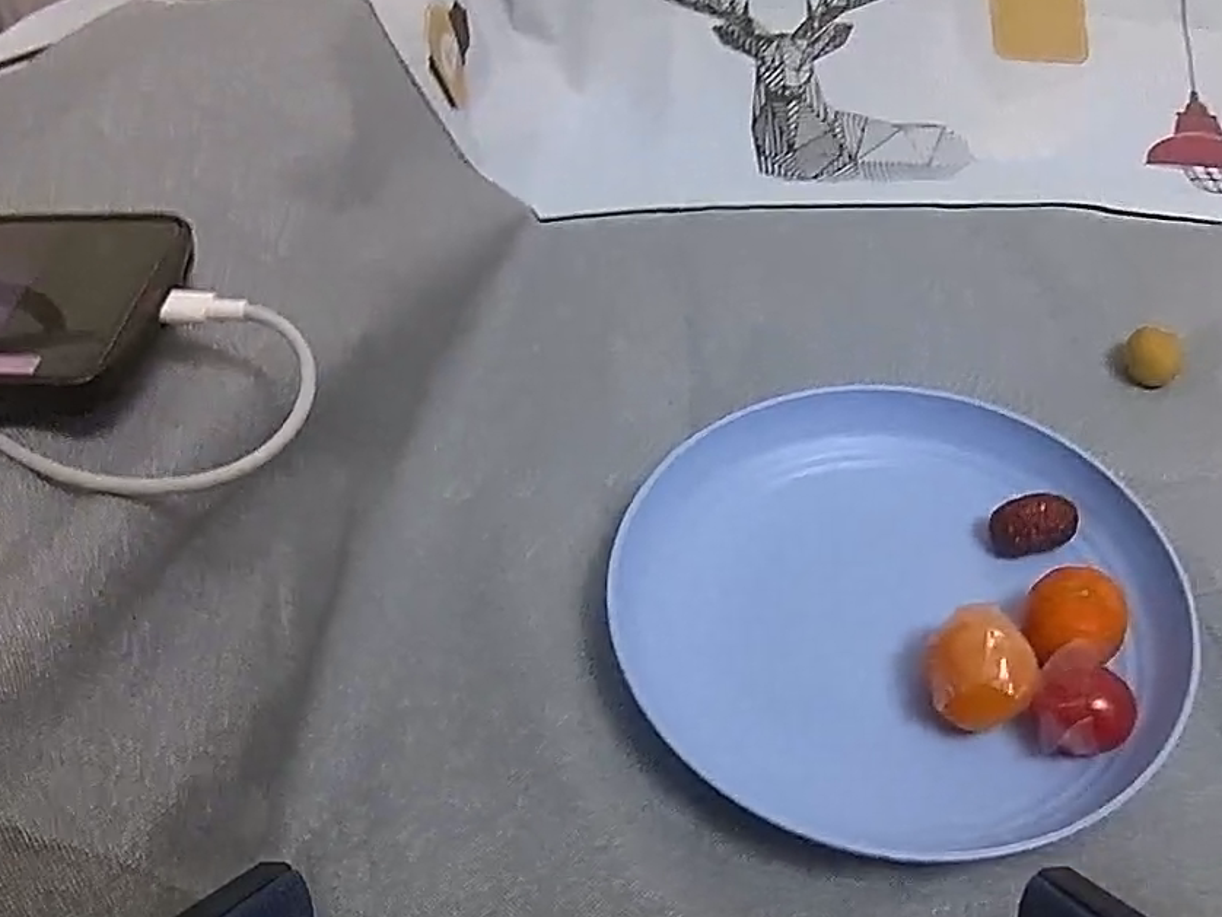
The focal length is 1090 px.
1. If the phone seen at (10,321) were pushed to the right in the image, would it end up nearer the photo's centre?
yes
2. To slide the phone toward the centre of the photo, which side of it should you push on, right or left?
left
